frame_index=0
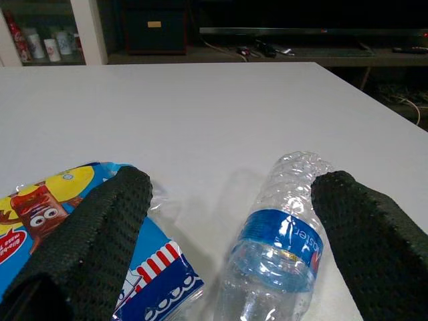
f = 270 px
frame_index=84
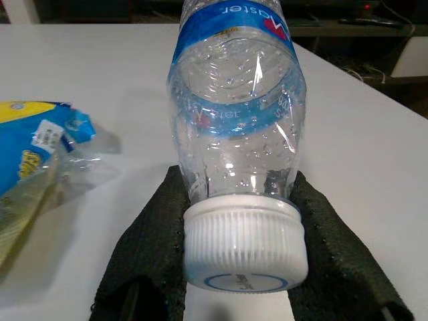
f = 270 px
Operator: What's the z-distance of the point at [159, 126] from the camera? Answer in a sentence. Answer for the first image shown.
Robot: I'd say 348 mm.
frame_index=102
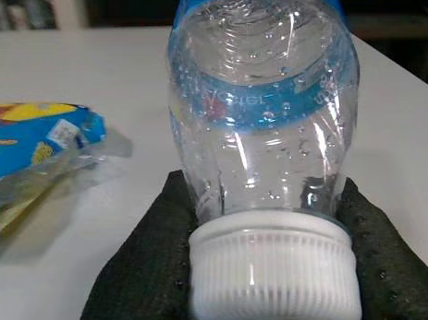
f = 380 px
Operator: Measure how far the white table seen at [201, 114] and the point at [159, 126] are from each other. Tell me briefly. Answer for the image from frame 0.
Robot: Around 68 mm, point to point.
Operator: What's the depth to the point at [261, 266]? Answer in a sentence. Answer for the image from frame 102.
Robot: The point at [261, 266] sits about 59 mm away.
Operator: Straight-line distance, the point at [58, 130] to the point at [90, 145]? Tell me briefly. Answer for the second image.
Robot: Roughly 37 mm in a straight line.
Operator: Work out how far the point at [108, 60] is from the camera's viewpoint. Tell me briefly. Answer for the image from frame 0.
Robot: Looks like 1076 mm.
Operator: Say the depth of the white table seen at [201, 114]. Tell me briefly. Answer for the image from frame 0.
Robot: Around 385 mm.
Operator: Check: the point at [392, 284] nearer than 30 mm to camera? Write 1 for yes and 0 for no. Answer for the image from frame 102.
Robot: 0
